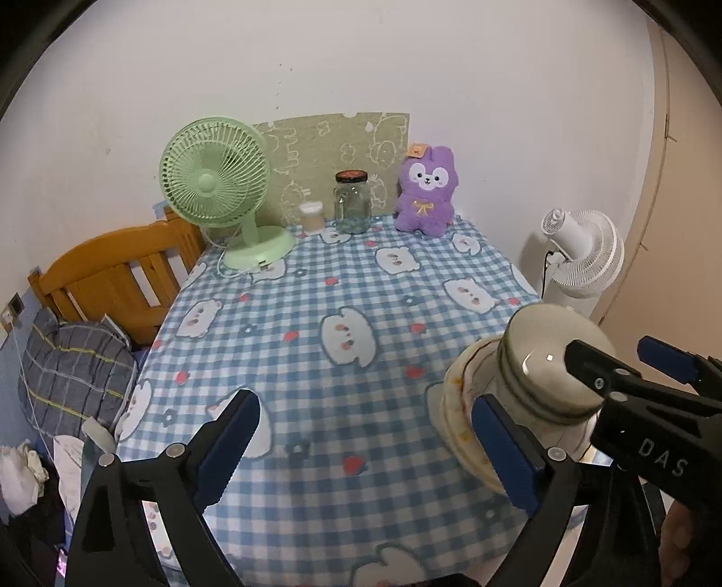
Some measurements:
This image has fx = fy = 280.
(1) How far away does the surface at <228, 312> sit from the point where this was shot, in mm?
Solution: 442 mm.
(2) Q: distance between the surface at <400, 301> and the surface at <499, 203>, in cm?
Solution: 53.0 cm.
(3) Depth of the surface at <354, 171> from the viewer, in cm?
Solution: 56.9 cm.
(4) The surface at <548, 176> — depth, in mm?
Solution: 646 mm.
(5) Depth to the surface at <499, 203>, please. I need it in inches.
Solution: 27.8 in.
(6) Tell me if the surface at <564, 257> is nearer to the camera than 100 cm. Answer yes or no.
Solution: Yes.
